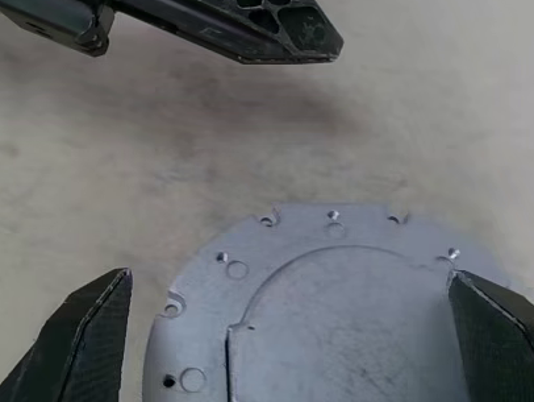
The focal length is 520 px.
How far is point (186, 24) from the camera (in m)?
0.167
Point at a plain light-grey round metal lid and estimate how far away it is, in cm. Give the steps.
Position in the image: (305, 396)
Edges: (145, 366), (461, 366)
Size in pixels = 461 − 145 = 316 px
Real size ≈ 6.0 cm
Depth = focal length × real size / size in pixels = 520 × 6.0 / 316 = 9.9 cm
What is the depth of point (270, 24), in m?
0.173
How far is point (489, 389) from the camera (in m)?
0.086
